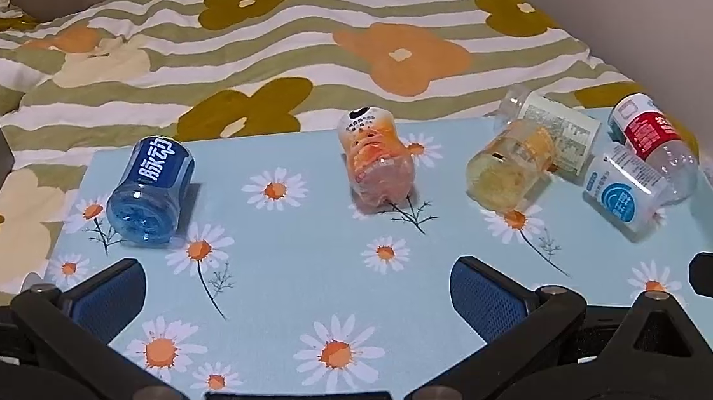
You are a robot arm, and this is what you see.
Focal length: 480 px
> need width of the orange cup near column 373, row 161
(in millimetres)
55 mm.
> Using depth, how far is the red-label cup near column 652, row 140 from the white-and-blue cup near column 621, row 190? (in millimetres)
97 mm.
> Could you work out the distance between the daisy-print table near column 307, row 285 and the orange cup near column 373, row 161? (in millimetres)
118 mm.
> I want to know how far the yellow cup near column 510, row 164 is from the camera. (in millimetres)
382 mm.
> Which sits in front relative to the camera, the flowered striped quilt near column 307, row 44 or the daisy-print table near column 307, row 285?
The daisy-print table.
